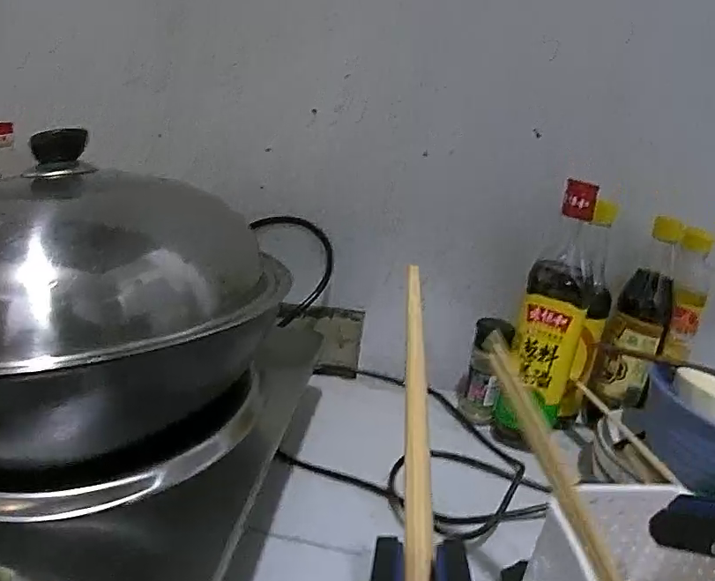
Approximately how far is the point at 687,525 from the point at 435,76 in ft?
1.56

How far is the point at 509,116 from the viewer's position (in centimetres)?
53.4

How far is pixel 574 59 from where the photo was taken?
50.8 centimetres

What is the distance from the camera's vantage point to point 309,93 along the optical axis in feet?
1.79

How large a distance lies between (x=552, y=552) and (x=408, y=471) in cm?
14.3

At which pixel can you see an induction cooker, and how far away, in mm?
(5, 563), 205 mm

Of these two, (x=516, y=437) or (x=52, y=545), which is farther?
(x=516, y=437)

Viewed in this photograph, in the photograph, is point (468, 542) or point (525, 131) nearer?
point (468, 542)

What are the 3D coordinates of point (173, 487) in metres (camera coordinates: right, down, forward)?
(-0.106, 0.105, 0.277)

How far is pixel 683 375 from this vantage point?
40.9cm

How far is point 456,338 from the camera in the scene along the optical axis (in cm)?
60.6

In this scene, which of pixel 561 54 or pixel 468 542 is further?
pixel 561 54

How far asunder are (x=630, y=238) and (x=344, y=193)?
318 mm

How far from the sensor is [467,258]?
1.903 ft

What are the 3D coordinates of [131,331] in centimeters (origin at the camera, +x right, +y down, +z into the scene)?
(-11.3, 1.6, 25.4)

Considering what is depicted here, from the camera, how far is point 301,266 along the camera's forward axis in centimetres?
59.6

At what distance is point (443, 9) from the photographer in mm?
509

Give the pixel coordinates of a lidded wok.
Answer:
(67, 308)
